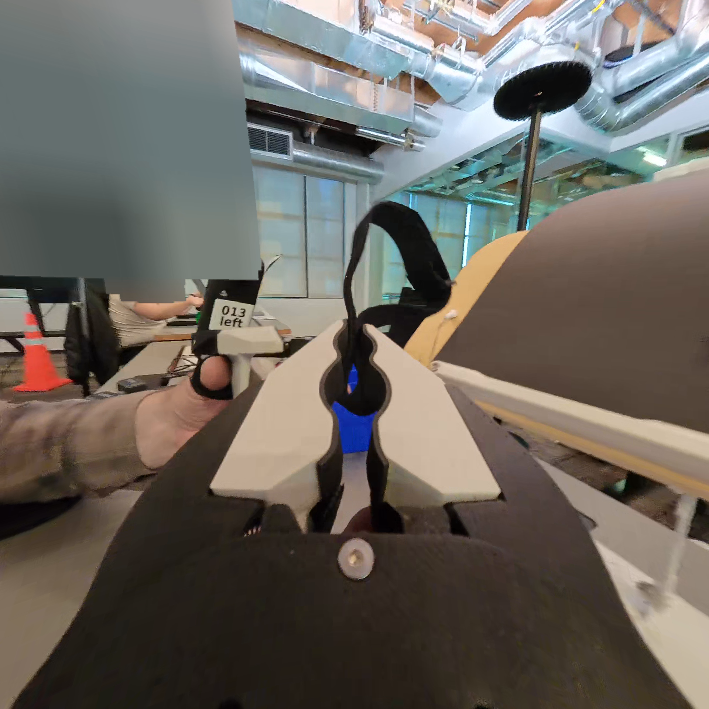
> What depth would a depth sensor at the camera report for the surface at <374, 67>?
Maybe 2.56 m.
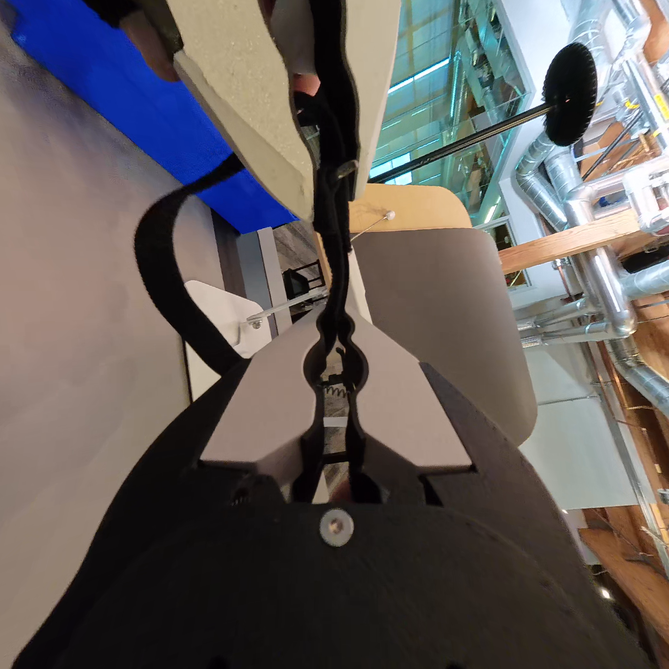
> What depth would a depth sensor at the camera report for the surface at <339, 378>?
Maybe 1.82 m.
